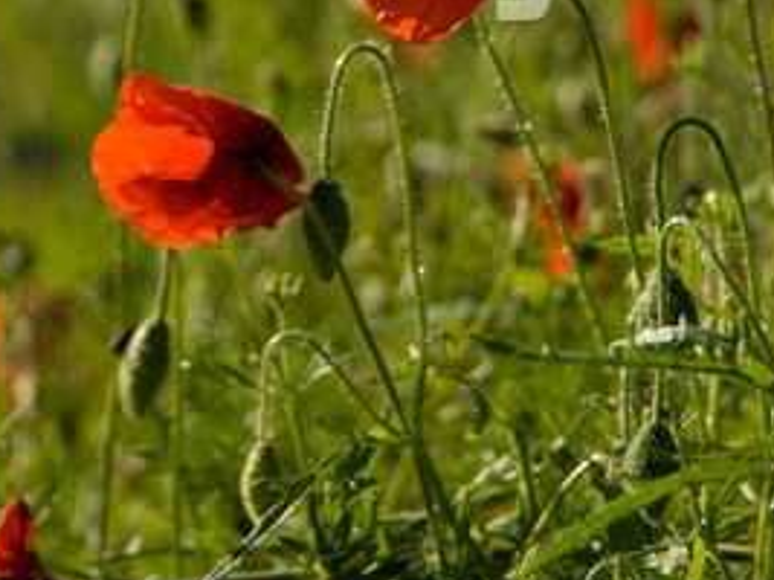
[INFO] width of the seed pod at 143,366 in scene (m): 0.01
[INFO] the seed pod at 143,366 max extent (m): 0.02
